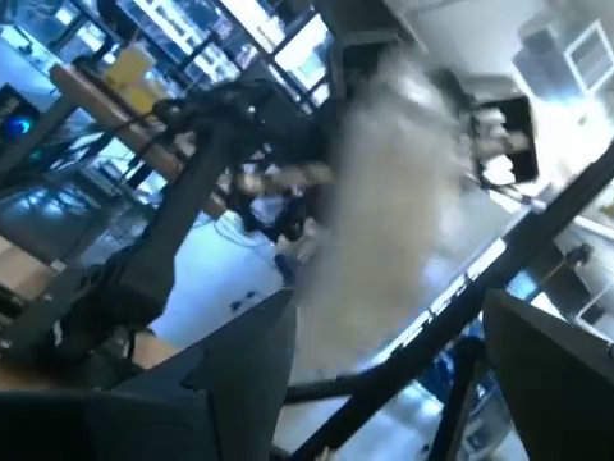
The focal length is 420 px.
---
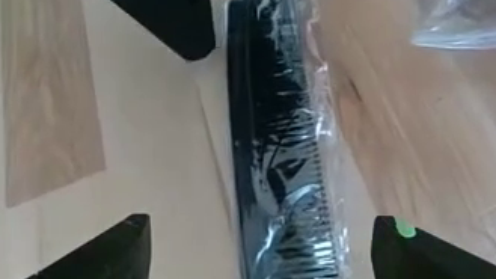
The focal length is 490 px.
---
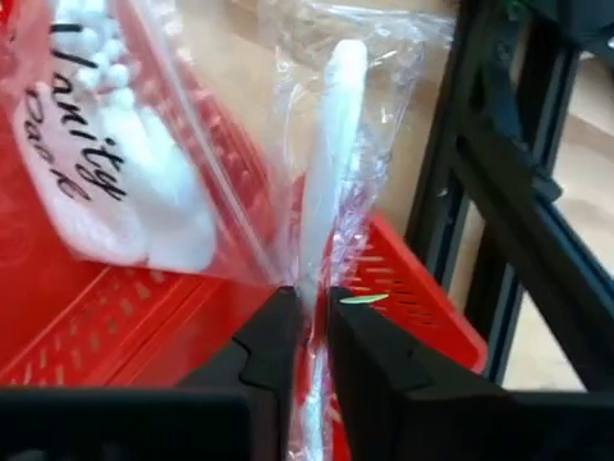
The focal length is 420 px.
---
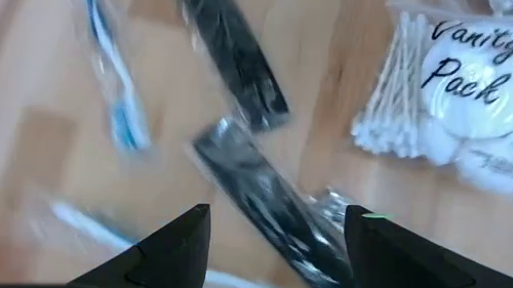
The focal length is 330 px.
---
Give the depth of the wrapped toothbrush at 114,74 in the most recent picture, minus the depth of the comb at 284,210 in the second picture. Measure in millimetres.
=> 51 mm
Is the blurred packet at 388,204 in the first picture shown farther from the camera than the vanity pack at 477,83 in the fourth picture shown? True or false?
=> true
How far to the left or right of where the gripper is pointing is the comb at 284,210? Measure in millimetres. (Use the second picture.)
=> 11 mm to the right
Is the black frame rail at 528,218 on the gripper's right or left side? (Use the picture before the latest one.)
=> right
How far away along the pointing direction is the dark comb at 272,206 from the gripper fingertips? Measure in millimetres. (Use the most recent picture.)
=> 73 mm
